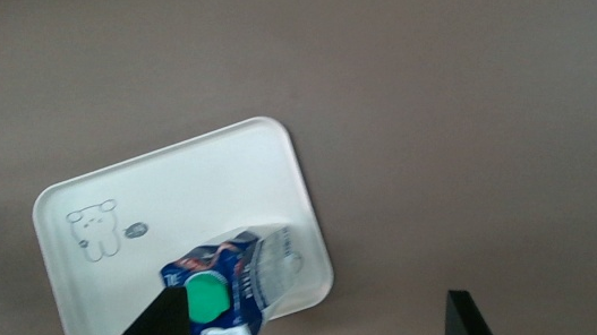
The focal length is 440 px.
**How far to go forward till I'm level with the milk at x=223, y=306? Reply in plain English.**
Around 152 millimetres to go.

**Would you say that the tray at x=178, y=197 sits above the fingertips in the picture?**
Yes.

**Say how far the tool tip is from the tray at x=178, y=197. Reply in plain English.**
I'd put it at 397 millimetres.

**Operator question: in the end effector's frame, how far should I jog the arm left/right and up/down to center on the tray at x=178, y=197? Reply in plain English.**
Shift 187 millimetres left and 45 millimetres down.

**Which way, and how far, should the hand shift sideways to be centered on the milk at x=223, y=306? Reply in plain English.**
Roughly 82 millimetres left.

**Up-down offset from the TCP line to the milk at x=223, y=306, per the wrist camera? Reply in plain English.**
Target offset 80 millimetres down.

